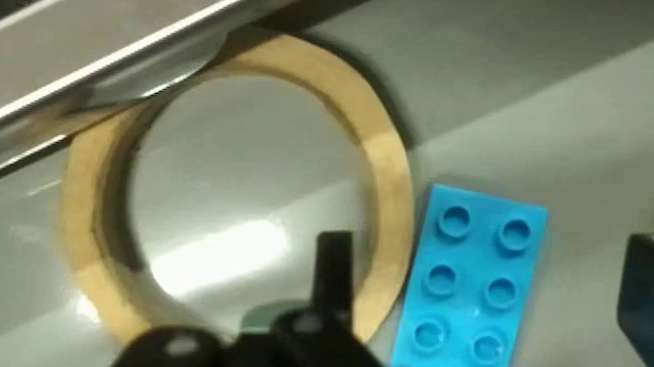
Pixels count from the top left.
the spot at pixel 68,123 camera range:
24.0 cm
the brick depth estimate:
25.0 cm
